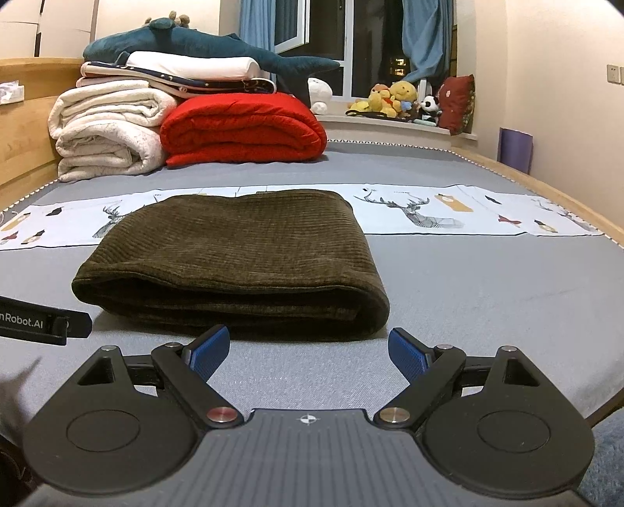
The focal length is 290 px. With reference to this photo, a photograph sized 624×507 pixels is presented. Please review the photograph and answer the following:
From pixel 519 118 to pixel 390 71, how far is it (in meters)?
1.13

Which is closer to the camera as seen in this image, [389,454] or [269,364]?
[389,454]

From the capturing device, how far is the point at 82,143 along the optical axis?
0.82 m

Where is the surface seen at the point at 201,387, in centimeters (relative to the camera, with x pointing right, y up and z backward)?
(-2.8, -3.3, -6.8)

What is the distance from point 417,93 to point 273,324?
6.384 feet

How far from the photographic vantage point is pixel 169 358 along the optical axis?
81mm

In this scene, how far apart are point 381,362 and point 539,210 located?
80.5 centimetres

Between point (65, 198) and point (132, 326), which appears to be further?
point (65, 198)

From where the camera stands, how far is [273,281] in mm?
242

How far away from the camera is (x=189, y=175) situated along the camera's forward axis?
32.44 inches

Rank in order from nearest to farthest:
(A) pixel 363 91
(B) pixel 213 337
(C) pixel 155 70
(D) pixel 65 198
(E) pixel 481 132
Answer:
1. (B) pixel 213 337
2. (D) pixel 65 198
3. (C) pixel 155 70
4. (E) pixel 481 132
5. (A) pixel 363 91

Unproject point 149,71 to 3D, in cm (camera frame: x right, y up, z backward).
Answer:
(-61.4, 72.9, -81.5)

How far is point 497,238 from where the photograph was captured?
480 millimetres

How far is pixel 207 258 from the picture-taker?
28.9 centimetres

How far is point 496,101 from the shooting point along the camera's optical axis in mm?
1314

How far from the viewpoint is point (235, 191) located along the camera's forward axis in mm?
678

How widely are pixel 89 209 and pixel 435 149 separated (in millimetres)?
1673

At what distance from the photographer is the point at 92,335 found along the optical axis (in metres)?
0.24

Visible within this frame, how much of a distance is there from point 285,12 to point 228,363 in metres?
2.19

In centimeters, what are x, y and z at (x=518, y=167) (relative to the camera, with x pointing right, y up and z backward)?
(113.4, 51.3, -123.4)

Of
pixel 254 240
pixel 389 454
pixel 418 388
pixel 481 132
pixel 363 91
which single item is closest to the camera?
pixel 389 454

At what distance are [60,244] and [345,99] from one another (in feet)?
7.19
